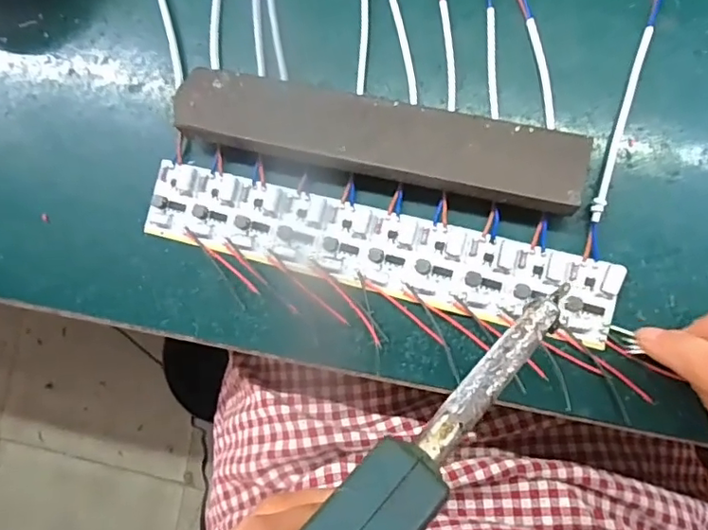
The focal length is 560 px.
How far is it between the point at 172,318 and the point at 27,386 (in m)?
0.990

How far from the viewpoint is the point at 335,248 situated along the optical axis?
28.5 centimetres

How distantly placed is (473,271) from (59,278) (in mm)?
229

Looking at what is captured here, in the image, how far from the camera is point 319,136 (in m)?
0.268

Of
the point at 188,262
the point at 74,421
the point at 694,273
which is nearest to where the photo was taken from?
the point at 694,273

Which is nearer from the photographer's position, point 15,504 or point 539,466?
point 539,466

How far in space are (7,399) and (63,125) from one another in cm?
101.4

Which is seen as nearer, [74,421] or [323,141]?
[323,141]

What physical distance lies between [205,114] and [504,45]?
6.05 inches

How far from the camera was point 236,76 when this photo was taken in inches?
11.12

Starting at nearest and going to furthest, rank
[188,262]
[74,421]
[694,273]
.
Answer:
[694,273]
[188,262]
[74,421]

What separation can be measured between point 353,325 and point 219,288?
0.075 meters

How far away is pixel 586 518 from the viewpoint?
32.6cm

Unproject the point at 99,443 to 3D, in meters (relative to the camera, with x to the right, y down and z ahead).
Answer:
(-0.491, 0.345, 1.079)

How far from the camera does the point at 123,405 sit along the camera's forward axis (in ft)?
3.529

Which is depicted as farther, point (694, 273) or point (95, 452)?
point (95, 452)

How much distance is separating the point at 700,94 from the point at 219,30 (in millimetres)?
246

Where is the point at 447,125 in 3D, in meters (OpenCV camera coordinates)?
(0.044, -0.066, 0.262)

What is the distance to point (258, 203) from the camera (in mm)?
293

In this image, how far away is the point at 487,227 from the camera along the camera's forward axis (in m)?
0.272

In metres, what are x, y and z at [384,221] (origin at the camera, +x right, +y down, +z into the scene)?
(0.015, -0.022, 0.282)

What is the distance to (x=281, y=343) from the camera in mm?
292

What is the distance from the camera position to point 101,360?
1.072 m
